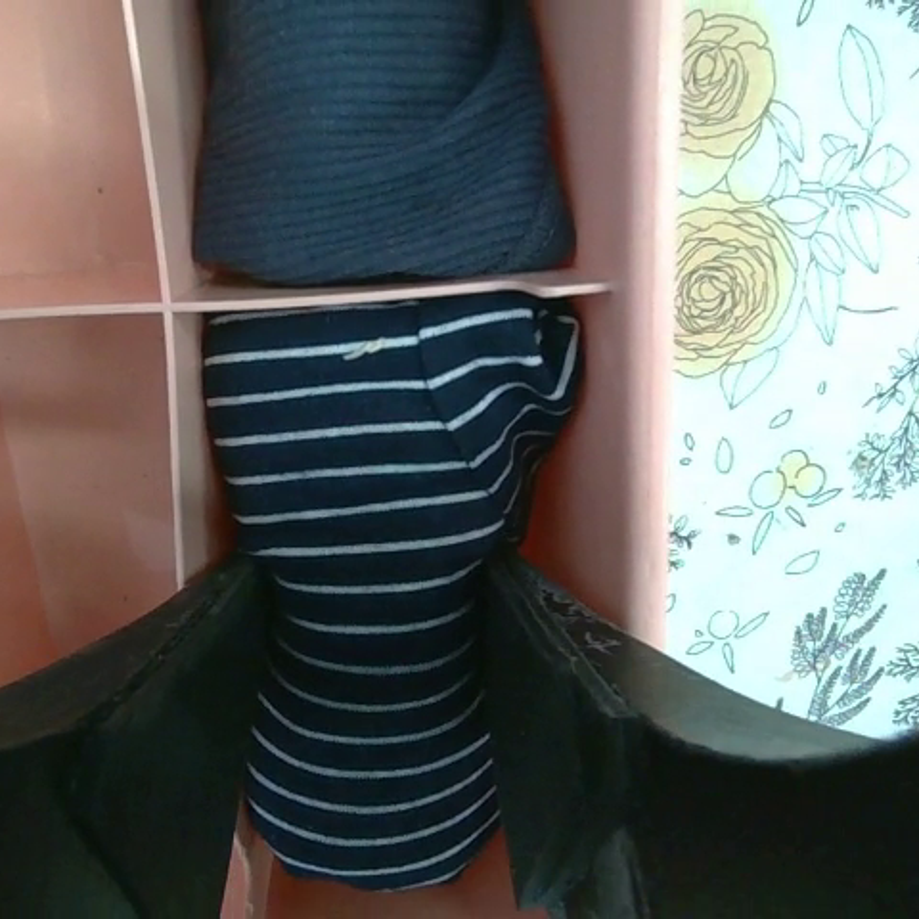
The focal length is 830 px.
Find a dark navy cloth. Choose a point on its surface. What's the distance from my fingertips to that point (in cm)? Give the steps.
Where the fingertips would meet: at (363, 572), depth ≈ 14.9 cm
Dark navy cloth: at (374, 163), depth ≈ 11.4 cm
Ahead = object depth − fingertip depth = 11.4 − 14.9 = -3.5 cm
Right of the fingertips ≈ 0.2 cm
Down from the fingertips ≈ -6.1 cm
Total distance = √(ahead² + right² + down²) = √((-3.5)² + 0.2² + (-6.1)²) = 7.0 cm
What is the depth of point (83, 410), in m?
0.183
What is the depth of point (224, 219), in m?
0.120
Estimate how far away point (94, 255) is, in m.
0.171
